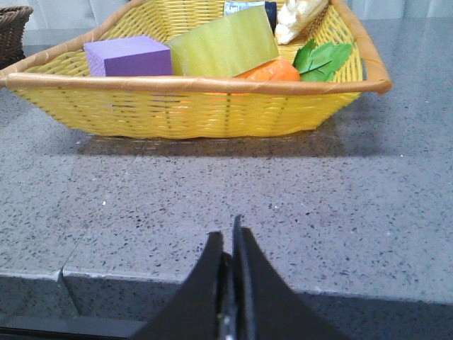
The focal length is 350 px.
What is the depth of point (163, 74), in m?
0.302
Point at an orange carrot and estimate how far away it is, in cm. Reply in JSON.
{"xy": [279, 69], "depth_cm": 31.4}
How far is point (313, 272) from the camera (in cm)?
17.9
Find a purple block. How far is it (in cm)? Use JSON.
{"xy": [136, 56], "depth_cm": 28.3}
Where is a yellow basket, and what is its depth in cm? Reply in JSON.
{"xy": [175, 108], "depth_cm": 26.8}
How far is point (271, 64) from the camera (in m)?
0.314
